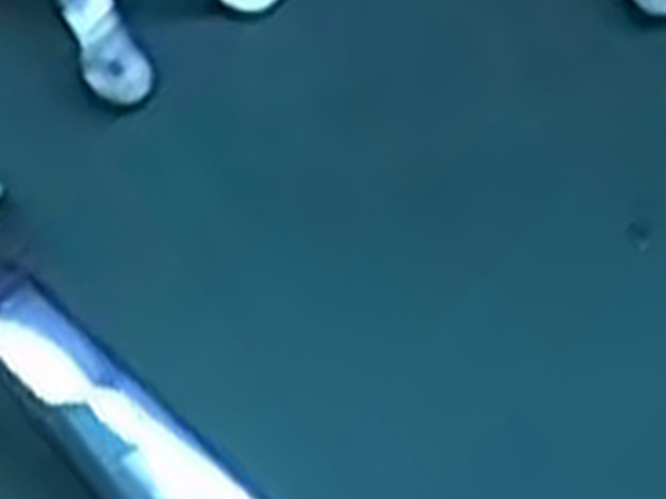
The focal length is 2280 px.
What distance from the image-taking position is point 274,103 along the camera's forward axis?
776mm

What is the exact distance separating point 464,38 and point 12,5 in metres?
0.148

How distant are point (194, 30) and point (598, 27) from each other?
13.7 cm

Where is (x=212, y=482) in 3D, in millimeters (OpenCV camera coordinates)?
(-30, 59, 585)

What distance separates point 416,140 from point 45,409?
0.208 metres

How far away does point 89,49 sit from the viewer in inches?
28.92

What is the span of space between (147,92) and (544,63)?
0.130 m

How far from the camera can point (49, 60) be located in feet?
2.413

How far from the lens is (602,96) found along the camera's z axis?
743mm

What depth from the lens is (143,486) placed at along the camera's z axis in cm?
57.5

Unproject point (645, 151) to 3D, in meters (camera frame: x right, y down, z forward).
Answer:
(0.102, -0.032, 0.735)

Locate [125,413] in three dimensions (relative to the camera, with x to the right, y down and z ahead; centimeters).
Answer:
(-5.4, 4.2, 60.1)

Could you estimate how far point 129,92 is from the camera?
2.388ft

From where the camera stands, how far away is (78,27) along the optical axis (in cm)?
73.7

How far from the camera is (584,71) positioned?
746 millimetres

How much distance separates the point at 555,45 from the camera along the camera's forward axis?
2.467 feet
